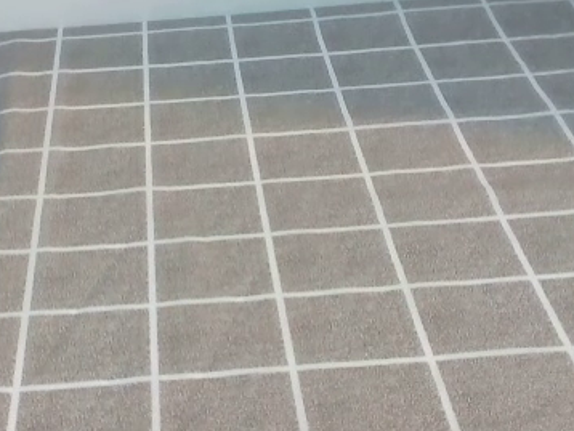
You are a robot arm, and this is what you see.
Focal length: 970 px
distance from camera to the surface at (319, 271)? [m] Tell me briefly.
Estimated at 0.408 meters.
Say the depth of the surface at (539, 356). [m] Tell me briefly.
Roughly 0.368 meters.
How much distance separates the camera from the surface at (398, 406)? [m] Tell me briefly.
0.348 meters or so.
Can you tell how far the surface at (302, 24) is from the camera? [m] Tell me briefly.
Close to 0.589 meters.
